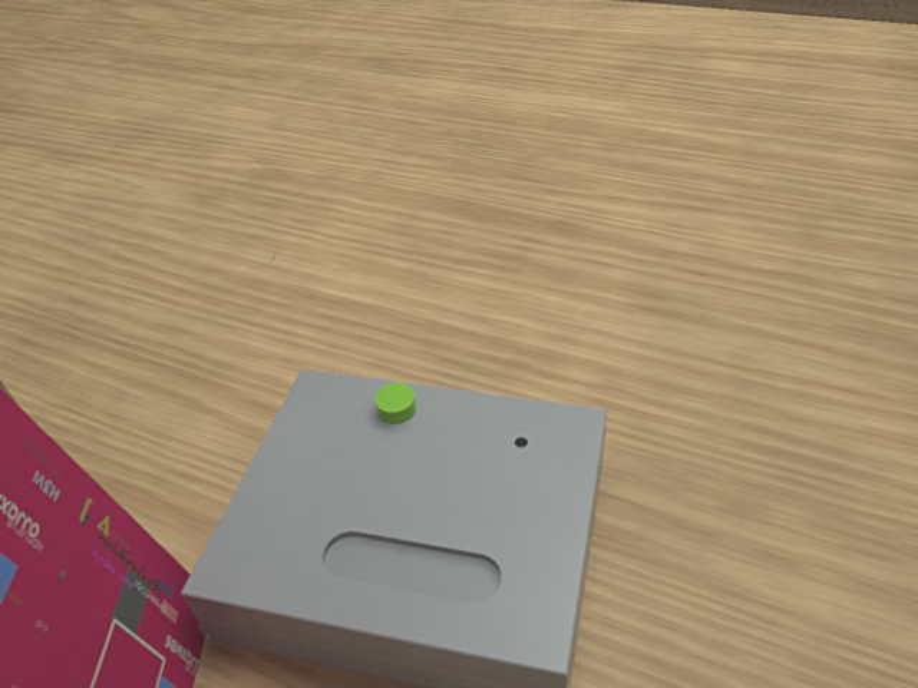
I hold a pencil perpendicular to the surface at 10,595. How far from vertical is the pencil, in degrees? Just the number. 79
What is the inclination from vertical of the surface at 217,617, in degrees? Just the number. 0
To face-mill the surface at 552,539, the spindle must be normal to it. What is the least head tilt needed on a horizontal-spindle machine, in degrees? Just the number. 90
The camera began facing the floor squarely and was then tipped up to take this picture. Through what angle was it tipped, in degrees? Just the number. 46
